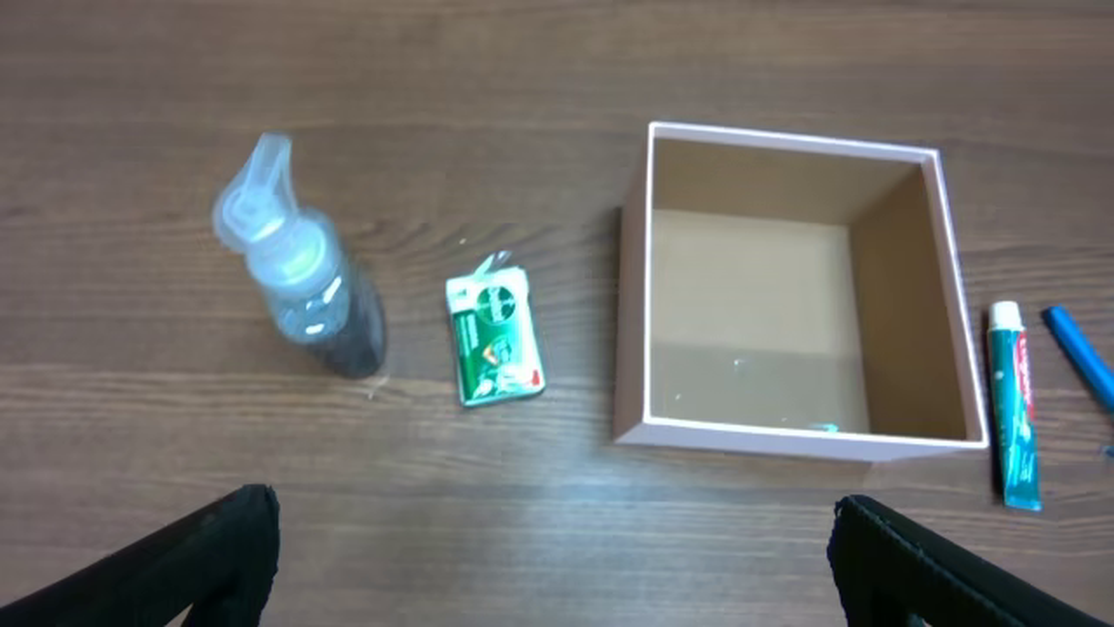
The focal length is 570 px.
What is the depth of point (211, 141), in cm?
44.8
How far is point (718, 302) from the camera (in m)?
0.427
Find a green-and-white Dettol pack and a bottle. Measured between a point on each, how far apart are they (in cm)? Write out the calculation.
Green-and-white Dettol pack: pixel (500, 375), depth ≈ 37.2 cm
Bottle: pixel (319, 289), depth ≈ 29.1 cm
Offset in the image plane ≈ 10.0 cm
Depth offset = 37.2 - 29.1 = 8.1 cm
Straight-line distance = √(offset in the image plane² + depth offset²) = √(10.0² + 8.1²) = 12.9 cm
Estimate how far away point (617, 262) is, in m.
0.434
